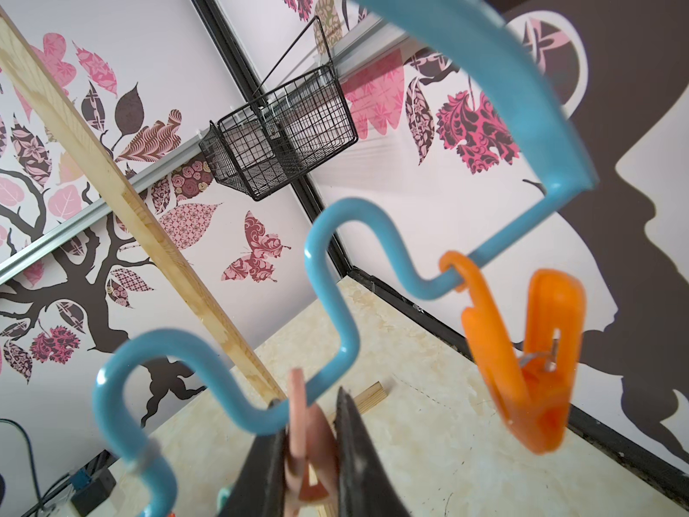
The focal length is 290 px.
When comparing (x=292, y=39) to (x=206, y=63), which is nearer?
(x=292, y=39)

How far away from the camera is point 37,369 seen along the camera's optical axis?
552 mm

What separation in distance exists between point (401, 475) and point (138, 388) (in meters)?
0.641

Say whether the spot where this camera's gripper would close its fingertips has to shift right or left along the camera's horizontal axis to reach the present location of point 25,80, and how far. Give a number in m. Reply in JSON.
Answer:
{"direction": "left", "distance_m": 0.272}

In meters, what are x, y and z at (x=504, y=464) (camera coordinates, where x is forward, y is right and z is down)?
(0.348, 0.171, 0.208)

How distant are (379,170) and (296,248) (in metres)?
0.375

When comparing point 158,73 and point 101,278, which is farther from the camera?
point 101,278

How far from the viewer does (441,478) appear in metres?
0.360

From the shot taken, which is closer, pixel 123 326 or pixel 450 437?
pixel 450 437

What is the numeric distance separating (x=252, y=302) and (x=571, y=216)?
0.656 m

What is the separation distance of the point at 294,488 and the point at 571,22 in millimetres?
272

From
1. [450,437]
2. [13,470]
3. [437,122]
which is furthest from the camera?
[13,470]

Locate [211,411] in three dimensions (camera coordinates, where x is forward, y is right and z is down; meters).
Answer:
(0.595, -0.285, 0.303)

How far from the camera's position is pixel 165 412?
700mm

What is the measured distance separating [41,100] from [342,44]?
0.294 metres

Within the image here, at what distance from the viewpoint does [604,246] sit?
0.263 metres

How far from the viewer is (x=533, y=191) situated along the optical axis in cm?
28.1

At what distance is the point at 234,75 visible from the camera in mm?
585

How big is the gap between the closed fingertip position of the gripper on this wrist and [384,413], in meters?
0.392

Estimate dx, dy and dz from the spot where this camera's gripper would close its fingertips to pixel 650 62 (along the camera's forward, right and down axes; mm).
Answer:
(86, 181, -150)

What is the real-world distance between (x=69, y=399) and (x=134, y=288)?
0.914ft

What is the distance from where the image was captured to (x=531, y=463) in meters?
0.341

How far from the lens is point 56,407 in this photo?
23.04 inches

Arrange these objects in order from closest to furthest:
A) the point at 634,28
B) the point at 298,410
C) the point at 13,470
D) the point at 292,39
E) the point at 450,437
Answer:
the point at 298,410 → the point at 634,28 → the point at 450,437 → the point at 292,39 → the point at 13,470

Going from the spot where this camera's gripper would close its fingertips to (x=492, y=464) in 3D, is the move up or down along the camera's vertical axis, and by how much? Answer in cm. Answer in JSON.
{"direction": "down", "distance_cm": 16.4}

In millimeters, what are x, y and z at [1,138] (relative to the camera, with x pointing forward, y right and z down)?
(444, -625, -204)

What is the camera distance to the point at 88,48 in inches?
18.64
